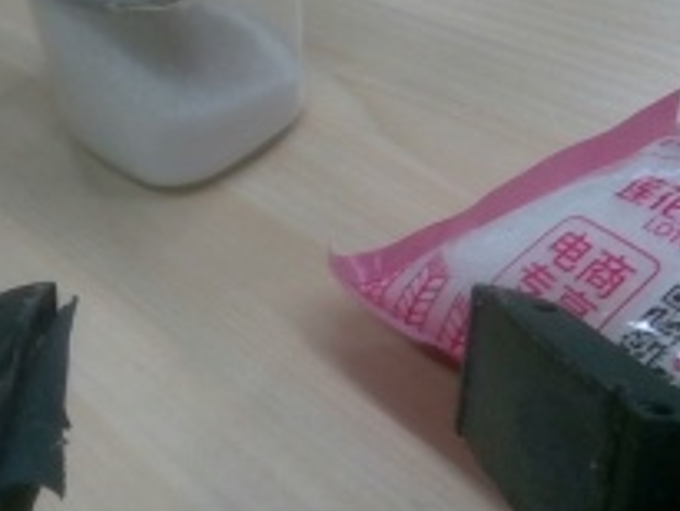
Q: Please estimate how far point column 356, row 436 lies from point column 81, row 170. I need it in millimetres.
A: 136 mm
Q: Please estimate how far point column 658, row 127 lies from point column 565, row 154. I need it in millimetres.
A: 20 mm
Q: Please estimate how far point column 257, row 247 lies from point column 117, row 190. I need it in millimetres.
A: 55 mm
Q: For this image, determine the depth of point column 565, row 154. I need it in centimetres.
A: 19.0 cm
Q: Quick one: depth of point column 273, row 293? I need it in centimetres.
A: 20.6 cm
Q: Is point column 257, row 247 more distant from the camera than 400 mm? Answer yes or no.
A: no
